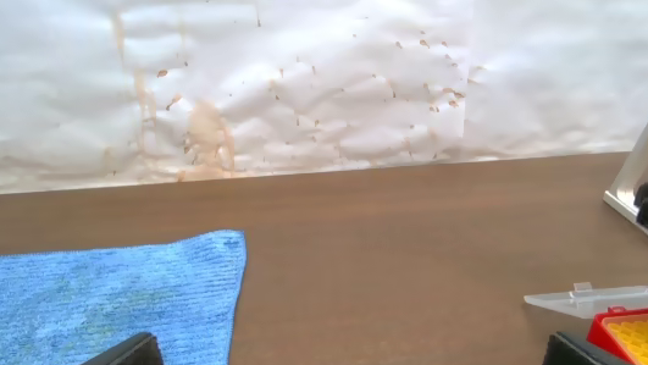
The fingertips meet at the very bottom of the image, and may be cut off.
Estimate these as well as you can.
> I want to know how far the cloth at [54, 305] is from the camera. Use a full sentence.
The photo places the cloth at a depth of 36.0cm.
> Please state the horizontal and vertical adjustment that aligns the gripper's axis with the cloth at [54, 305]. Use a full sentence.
To center the cloth at [54, 305] on the tool axis, the gripper moves 27.9cm left and 16.4cm down.
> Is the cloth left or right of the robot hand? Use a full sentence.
To line up with the cloth, the gripper must shift left.
